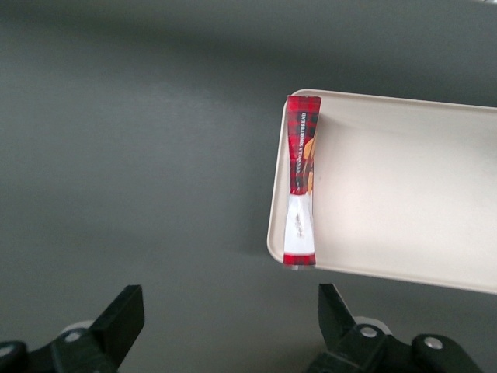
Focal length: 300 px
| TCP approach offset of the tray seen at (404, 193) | 29 cm |
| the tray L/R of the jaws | right |
